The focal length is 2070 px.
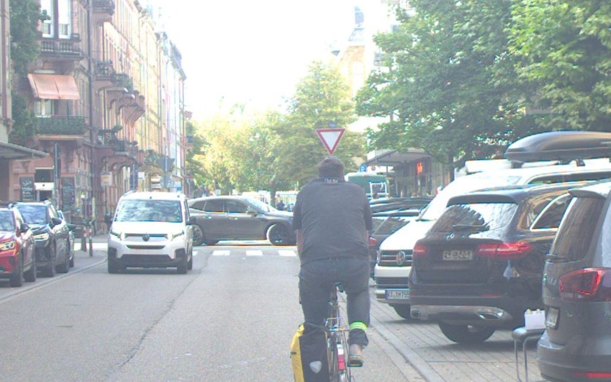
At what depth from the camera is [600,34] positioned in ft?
147

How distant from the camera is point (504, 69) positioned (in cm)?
5491

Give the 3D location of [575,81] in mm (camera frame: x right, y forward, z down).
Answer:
(5936, 45770, -2396)

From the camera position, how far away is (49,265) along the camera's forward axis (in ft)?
130

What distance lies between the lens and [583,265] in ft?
43.6

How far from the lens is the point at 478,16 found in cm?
5558

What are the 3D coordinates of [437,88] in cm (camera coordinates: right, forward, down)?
(365, 5717, -280)

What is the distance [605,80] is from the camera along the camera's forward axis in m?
44.9

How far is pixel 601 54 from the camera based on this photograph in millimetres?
44497

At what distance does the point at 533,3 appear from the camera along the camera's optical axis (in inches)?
1955

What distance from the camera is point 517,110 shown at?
6251cm

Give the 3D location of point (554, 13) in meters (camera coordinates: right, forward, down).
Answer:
(5.38, 44.95, -3.81)

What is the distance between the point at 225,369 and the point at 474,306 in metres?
2.94
